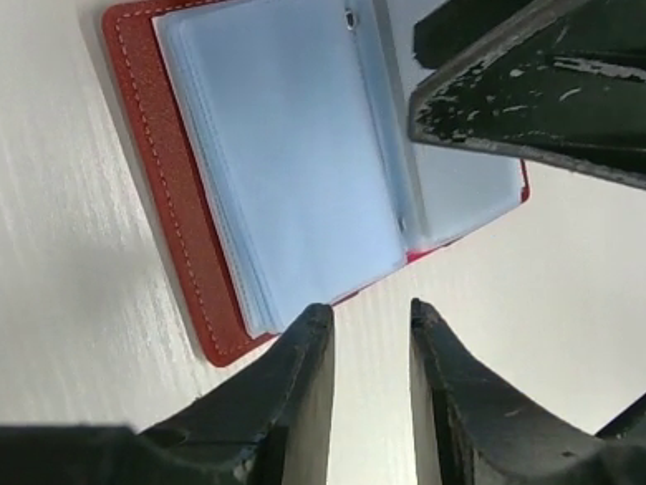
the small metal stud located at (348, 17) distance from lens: 20.5 cm.
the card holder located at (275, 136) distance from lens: 19.4 cm.
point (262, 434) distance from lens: 7.6 cm.
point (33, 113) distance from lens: 16.1 cm.
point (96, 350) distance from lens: 17.6 cm.
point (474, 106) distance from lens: 14.2 cm.
